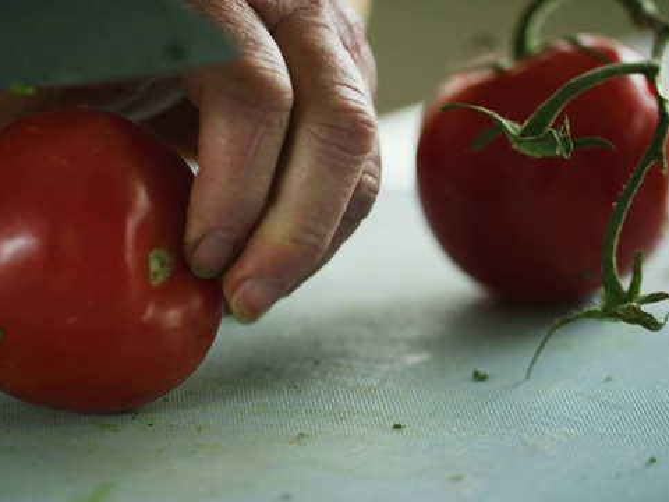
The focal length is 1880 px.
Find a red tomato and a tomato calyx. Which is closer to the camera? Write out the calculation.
Red tomato: pixel (66, 264), depth ≈ 42.9 cm
Tomato calyx: pixel (528, 141), depth ≈ 47.3 cm
Comparison: 42.9 < 47.3
Answer: red tomato
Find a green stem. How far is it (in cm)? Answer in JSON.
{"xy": [632, 191], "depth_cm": 48.6}
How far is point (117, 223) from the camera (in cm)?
43.2
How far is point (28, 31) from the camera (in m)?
0.411
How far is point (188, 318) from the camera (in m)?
0.446
